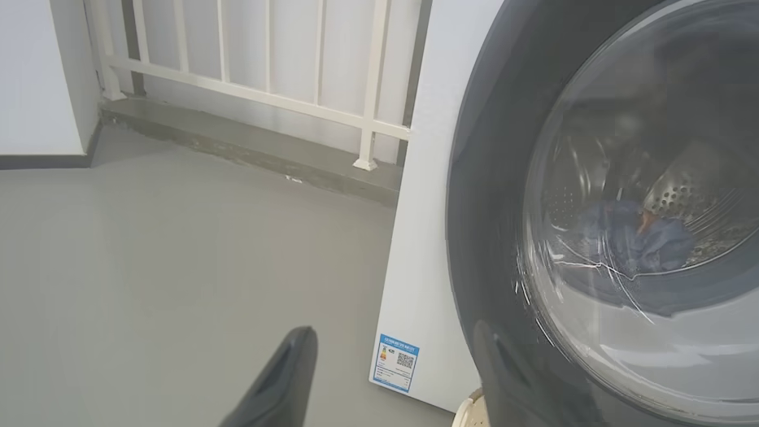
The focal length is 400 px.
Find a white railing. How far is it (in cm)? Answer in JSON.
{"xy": [372, 127], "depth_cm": 117.9}
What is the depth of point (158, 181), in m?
1.180
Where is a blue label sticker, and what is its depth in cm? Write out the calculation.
Position in the image: (397, 355)
Edges: (376, 358), (414, 369)
Size in pixels = √((414 - 376)² + (369 - 358)²) = 40 px
Actual size ≈ 6.2 cm
Depth = focal length · actual size / size in pixels = 400 · 6.2 / 40 = 62.0 cm
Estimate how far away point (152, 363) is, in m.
0.645
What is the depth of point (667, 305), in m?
0.474
